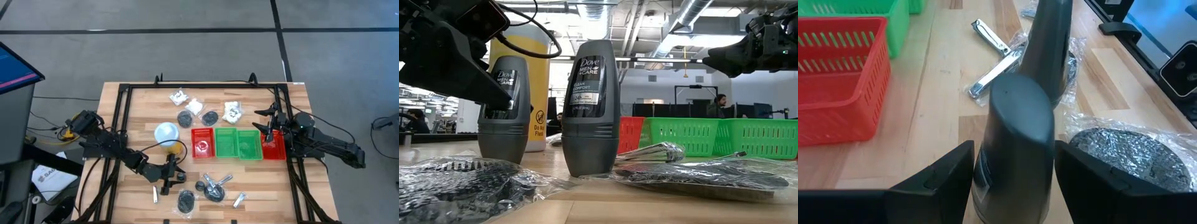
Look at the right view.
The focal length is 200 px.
Please say distance from gripper finger tip until the roll-on located at (1018,149). In inches, please. Roughly is fine.

2

